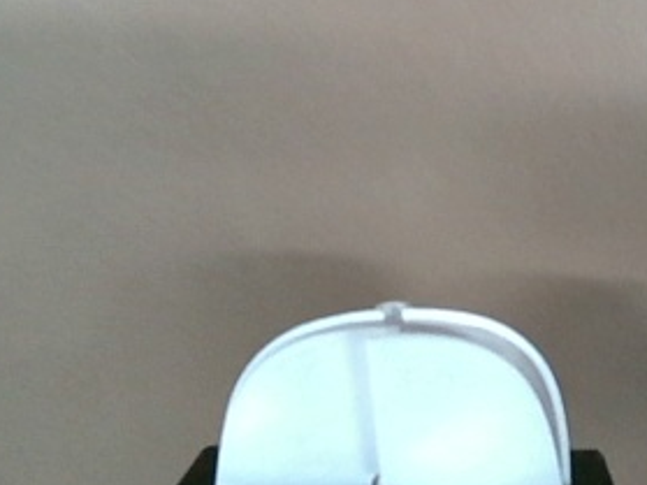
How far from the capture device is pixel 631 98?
0.579 feet

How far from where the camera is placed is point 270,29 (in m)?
0.184

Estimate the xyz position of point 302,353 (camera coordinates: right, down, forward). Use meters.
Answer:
(-0.003, 0.016, 0.135)

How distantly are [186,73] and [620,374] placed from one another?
0.112m

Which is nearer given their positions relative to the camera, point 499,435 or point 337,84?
point 499,435

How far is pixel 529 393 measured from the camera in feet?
0.421

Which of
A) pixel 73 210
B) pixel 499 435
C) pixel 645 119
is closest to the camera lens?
pixel 499 435

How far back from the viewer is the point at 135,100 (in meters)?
0.191

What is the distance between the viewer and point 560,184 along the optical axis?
183 mm

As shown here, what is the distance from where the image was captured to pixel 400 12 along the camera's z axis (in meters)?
0.179

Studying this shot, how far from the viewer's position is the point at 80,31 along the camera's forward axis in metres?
0.190

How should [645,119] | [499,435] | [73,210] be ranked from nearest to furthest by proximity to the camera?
[499,435] < [645,119] < [73,210]

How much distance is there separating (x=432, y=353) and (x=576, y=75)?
0.077 meters

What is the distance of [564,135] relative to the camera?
0.180 meters

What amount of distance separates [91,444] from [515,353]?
0.378ft

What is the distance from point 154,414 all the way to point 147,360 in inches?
0.49

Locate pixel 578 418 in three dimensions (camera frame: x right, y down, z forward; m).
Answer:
(0.056, 0.039, 0.193)

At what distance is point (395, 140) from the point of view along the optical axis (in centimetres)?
18.5

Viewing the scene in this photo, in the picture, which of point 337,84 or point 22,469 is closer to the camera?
point 337,84

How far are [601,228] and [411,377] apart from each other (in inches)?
2.87

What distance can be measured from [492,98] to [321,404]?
79mm

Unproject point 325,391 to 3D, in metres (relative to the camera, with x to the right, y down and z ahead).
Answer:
(0.001, 0.021, 0.134)

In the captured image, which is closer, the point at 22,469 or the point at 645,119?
the point at 645,119
